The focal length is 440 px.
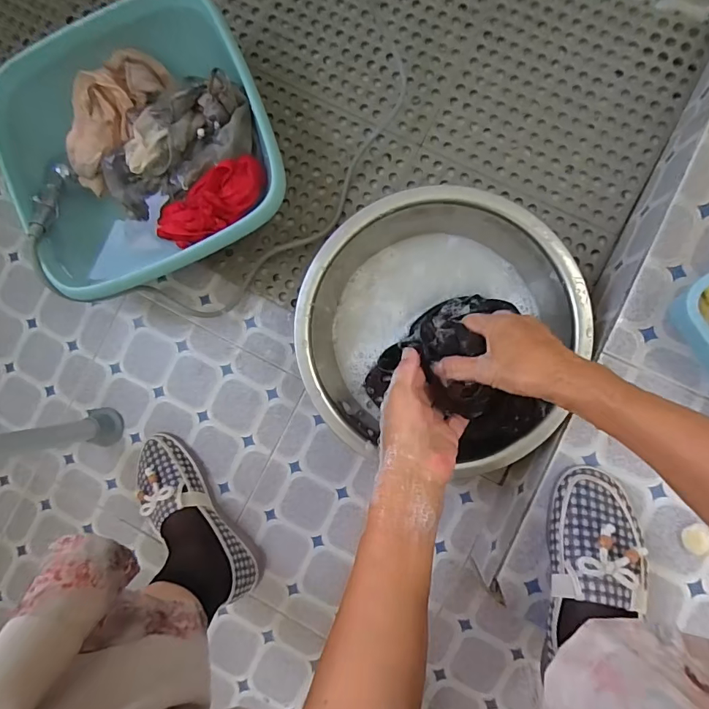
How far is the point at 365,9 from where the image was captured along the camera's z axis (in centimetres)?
63.0

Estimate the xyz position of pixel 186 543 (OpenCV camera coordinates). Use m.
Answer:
(-0.209, 0.235, 0.548)

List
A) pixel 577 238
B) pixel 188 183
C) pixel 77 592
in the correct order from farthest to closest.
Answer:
pixel 577 238
pixel 188 183
pixel 77 592

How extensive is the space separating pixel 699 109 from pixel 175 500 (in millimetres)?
806

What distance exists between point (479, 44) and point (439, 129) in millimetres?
130

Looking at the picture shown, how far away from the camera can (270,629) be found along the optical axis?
2.011ft

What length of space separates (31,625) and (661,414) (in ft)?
1.371

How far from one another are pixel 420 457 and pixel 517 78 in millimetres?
549

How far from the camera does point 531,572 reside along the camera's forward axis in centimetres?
47.7

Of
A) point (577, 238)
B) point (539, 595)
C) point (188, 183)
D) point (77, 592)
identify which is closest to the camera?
point (77, 592)

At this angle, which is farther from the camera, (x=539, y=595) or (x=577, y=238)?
(x=577, y=238)

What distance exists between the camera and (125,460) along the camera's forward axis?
25.45 inches

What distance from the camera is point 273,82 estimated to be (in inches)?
25.19

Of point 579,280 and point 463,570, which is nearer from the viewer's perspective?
point 579,280

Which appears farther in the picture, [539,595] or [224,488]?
[224,488]

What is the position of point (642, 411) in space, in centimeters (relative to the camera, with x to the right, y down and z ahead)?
(19.9, 4.0, 30.4)

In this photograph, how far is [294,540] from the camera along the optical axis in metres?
0.616

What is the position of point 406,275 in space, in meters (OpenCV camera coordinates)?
(0.067, -0.103, 0.577)

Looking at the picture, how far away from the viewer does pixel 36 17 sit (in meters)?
0.697

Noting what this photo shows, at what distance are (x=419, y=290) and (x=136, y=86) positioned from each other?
449 mm

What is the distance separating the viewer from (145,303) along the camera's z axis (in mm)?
644

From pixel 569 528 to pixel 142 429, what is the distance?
566mm

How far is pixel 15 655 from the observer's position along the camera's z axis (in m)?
0.248
